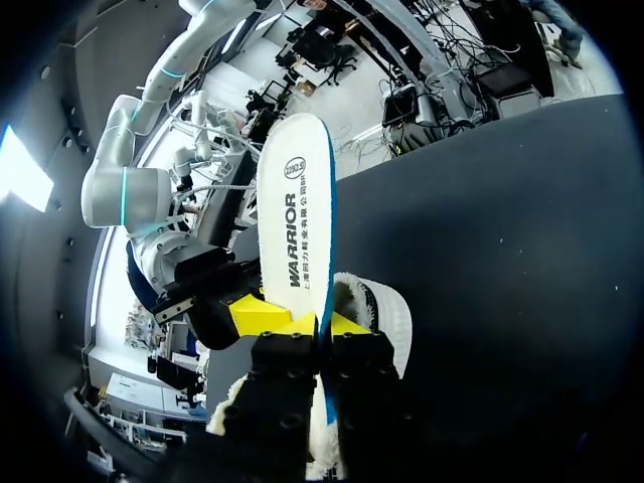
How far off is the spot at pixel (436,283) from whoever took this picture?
14.3 centimetres
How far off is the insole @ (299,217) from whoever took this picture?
11.1 centimetres
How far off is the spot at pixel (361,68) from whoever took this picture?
231.5 centimetres
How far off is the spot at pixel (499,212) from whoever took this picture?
11.7 centimetres
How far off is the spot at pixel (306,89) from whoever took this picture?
348.4 centimetres
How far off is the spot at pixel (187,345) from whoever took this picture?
299.7 centimetres
